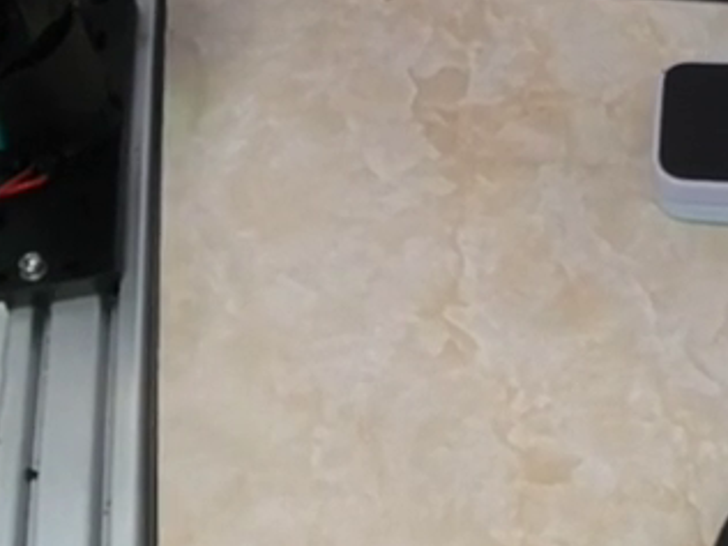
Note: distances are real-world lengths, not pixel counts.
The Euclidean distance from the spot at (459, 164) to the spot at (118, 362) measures 16.7 centimeters.
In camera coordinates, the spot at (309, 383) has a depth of 44.7 centimeters.
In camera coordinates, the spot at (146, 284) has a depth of 49.0 centimeters.
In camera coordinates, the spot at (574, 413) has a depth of 42.0 centimeters.
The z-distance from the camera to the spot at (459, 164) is 50.4 centimeters.
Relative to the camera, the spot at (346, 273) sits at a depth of 47.7 centimeters.
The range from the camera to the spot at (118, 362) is 46.6 centimeters.
